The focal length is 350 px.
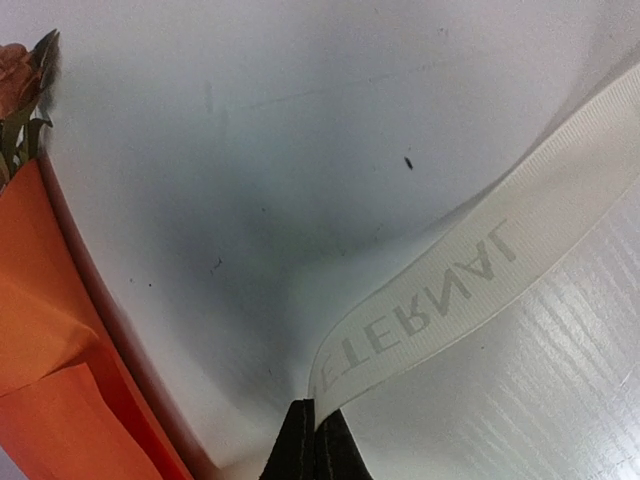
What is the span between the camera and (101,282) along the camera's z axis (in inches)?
5.82

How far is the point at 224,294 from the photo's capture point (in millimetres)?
116

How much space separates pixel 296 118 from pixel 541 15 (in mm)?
73

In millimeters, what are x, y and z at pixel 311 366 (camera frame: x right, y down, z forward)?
(0, 41, 108)

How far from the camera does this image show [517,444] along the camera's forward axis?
0.085 metres

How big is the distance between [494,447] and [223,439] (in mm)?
114

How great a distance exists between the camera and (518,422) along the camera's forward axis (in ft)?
0.274

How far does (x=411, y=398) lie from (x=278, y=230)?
0.066 m

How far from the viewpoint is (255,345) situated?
0.115 metres

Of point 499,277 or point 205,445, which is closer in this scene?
point 499,277

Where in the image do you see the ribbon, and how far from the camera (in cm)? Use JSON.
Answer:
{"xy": [470, 281], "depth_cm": 8.3}

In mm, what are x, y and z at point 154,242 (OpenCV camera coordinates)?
(-62, 1, 125)

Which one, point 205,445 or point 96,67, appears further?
point 205,445

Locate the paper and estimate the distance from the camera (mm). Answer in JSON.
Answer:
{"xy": [50, 341], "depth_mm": 125}

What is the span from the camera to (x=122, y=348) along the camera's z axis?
0.502 ft

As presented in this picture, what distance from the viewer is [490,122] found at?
0.239ft

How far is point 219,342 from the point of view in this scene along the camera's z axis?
122 millimetres

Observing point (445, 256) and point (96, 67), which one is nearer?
point (445, 256)

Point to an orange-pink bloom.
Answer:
(20, 70)

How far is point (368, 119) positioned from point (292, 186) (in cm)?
2.8
